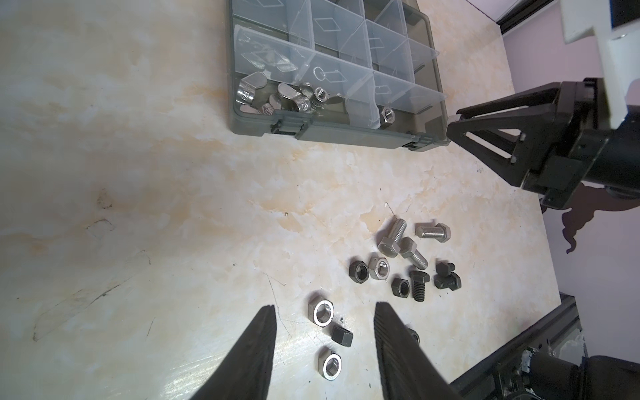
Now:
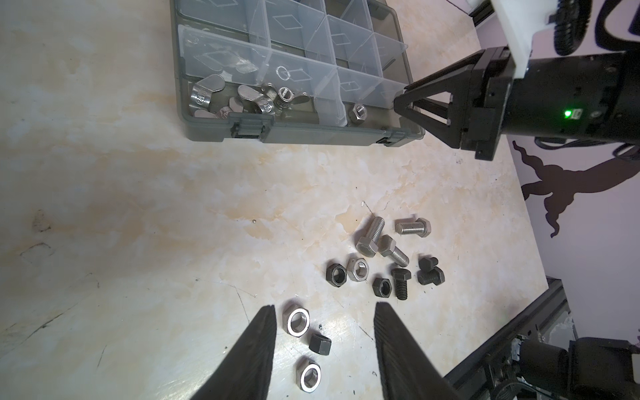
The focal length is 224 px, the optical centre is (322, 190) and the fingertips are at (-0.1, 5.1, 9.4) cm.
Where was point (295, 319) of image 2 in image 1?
[320, 310]
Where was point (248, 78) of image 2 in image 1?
[287, 76]
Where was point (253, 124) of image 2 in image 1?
[294, 122]
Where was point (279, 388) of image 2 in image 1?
[302, 373]
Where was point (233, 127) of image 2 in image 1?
[276, 124]
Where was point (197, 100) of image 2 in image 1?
[243, 96]
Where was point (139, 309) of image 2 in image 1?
[184, 287]
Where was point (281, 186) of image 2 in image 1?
[312, 182]
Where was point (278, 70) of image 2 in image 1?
[315, 71]
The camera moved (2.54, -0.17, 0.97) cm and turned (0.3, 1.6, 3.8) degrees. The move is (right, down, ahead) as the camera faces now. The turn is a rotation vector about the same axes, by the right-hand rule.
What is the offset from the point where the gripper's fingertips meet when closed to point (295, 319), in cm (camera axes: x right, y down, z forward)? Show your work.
Match in image 1: (320, 310)
Lens distortion: small
Without the rotation = (320, 310) rotated by (-0.3, -1.6, -3.8) degrees = (322, 312)
Disparity in x = 322 - 295 = 27 px
Pixels from centre = 322 - 322 = 0 px
Depth = (focal length · move right - pixels from centre · move ahead) / disparity = (224 · 2.54 - 0 · 0.97) / 27 = (568.96 - 0) / 27 = 568.96 / 27 = 21.1 cm
Right of the camera ≈ -2.5 cm
Down from the camera ≈ 11.4 cm
Offset = (right, down, depth) - fingertips = (-2.5, 11.4, 21.1) - (-0.1, 5.1, 9.4) = (-2.4, 6.3, 11.7) cm
Would the fingertips close on that exact spot? no
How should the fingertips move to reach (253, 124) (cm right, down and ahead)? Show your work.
Match in image 1: (294, 122)
Lens distortion: small
Without the rotation = (294, 122) rotated by (-0.3, -1.6, -3.8) degrees = (283, 125)
Disparity in x = 283 - 253 = 30 px
Pixels from centre = 283 - 322 = -39 px
Depth = (focal length · move right - pixels from centre · move ahead) / disparity = (224 · 2.54 - (-39) · 0.97) / 30 = (568.96 - (-37.83)) / 30 = 606.79 / 30 = 20.2 cm
Right of the camera ≈ -6.3 cm
Down from the camera ≈ -5.6 cm
Offset = (right, down, depth) - fingertips = (-6.3, -5.6, 20.2) - (-0.1, 5.1, 9.4) = (-6.2, -10.7, 10.8) cm
Would the fingertips close on that exact spot? no
